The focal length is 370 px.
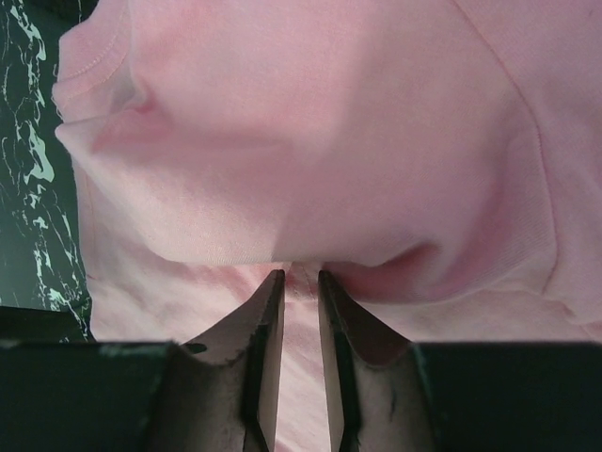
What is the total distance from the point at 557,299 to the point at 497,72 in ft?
0.22

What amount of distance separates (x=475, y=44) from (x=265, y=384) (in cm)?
9.6

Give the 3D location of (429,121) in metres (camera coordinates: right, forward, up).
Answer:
(0.036, 0.105, 0.031)

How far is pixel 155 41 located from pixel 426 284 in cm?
13.6

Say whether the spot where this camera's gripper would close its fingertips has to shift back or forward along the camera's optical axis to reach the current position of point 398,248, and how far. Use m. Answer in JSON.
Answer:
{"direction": "back", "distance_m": 0.029}

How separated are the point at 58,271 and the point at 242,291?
21.1cm

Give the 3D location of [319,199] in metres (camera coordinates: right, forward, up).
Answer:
(0.005, 0.126, 0.011)

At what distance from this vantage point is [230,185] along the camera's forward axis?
0.13 metres

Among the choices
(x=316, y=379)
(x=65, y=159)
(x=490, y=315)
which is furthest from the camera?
(x=65, y=159)

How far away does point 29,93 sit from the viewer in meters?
0.22

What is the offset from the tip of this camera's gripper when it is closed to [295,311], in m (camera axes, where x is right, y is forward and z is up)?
(-0.002, 0.016, -0.017)

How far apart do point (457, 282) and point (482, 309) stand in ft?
0.05

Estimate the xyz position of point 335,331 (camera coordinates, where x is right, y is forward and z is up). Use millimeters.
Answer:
(7, 86, -24)

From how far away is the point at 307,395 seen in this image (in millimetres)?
187

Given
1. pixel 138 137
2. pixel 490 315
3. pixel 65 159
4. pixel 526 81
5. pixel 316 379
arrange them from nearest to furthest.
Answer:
1. pixel 526 81
2. pixel 490 315
3. pixel 138 137
4. pixel 316 379
5. pixel 65 159

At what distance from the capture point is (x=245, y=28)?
124 millimetres

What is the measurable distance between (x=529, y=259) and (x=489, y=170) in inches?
1.06

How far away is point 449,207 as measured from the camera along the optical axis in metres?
0.11

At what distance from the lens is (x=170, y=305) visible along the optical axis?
217 millimetres

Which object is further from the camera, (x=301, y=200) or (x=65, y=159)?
(x=65, y=159)

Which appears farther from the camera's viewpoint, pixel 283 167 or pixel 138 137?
pixel 138 137

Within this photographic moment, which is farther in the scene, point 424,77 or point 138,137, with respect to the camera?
point 138,137

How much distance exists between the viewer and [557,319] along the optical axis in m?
0.11

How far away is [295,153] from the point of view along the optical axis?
0.13 metres

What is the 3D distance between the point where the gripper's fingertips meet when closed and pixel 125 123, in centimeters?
9.8

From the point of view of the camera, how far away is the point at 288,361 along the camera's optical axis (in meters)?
0.18

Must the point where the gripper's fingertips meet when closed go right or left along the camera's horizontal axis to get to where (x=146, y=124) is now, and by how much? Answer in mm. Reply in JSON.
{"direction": "left", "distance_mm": 65}
